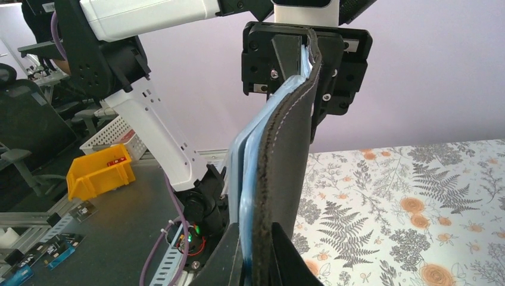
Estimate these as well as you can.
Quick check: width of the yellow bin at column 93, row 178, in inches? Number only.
7.2
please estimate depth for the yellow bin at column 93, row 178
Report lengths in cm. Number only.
70.6
